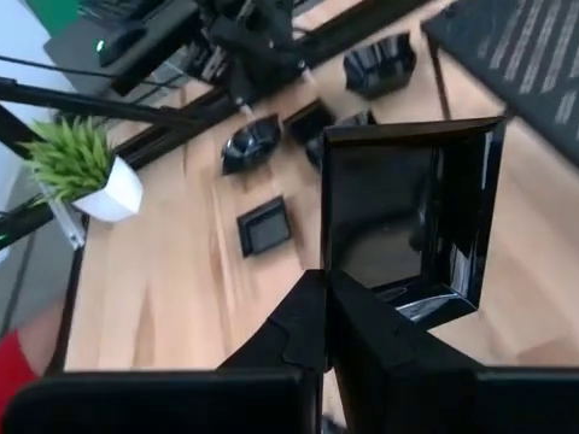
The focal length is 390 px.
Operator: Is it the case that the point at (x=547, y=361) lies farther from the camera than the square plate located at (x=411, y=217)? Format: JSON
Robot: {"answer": true}
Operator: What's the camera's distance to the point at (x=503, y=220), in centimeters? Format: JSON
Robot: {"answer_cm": 32.8}
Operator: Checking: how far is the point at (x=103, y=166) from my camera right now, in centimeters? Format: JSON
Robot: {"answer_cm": 52.5}
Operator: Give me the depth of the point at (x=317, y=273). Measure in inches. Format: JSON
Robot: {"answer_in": 4.1}
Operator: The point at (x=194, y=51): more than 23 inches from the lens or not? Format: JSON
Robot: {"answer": false}
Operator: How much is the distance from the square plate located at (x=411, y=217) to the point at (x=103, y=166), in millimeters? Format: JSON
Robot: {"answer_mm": 497}
